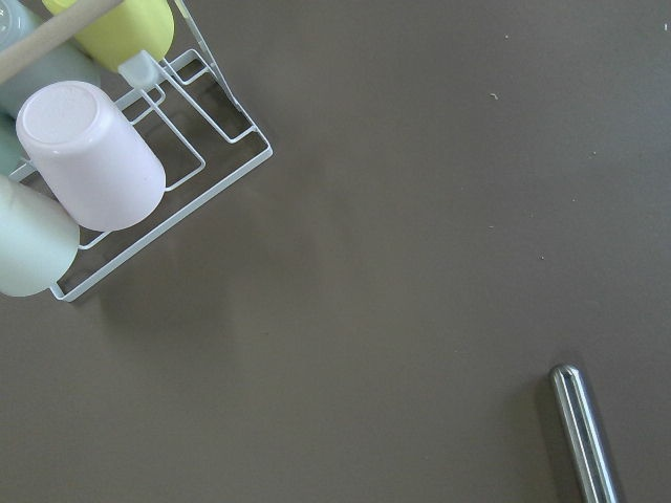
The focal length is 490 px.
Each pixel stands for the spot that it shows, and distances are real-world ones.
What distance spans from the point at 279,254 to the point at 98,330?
0.171 m

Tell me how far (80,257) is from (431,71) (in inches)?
14.31

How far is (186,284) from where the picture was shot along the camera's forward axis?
427 mm

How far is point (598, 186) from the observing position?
423mm

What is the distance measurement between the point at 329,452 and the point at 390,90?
1.059 feet

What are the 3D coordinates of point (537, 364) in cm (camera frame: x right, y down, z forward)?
(16.3, 8.9, 39.5)

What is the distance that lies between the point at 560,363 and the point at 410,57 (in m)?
0.304

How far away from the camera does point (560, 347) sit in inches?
15.61

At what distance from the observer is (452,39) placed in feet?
1.517

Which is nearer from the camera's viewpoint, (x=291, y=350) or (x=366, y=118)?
(x=291, y=350)

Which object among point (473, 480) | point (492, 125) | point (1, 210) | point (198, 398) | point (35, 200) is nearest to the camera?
point (1, 210)

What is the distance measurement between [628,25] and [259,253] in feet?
1.323

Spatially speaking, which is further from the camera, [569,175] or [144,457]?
[569,175]

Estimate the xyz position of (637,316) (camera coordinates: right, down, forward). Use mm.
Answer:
(247, 51, 398)

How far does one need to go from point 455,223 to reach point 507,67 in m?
0.160

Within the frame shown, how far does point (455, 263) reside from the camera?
0.416 m

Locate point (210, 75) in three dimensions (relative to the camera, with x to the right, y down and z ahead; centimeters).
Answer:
(-12.1, -17.1, 46.7)

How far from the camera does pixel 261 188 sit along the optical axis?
442 mm

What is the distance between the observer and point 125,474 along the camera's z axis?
397mm

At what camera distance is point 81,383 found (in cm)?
41.5

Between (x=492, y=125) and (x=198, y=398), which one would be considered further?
(x=492, y=125)

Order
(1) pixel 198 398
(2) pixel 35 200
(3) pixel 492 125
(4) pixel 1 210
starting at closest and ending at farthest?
1. (4) pixel 1 210
2. (2) pixel 35 200
3. (1) pixel 198 398
4. (3) pixel 492 125

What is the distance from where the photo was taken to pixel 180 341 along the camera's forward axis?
0.417 meters
